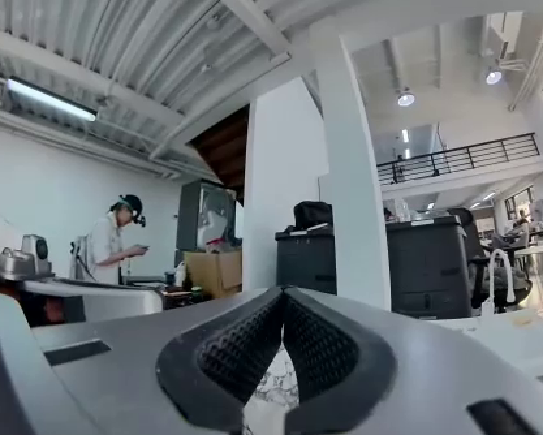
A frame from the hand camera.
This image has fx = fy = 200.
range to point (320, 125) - 325 centimeters
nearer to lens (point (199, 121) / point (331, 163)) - point (331, 163)
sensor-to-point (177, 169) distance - 332 centimeters
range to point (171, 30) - 115 centimeters
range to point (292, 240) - 141 centimeters
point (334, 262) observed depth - 123 centimeters
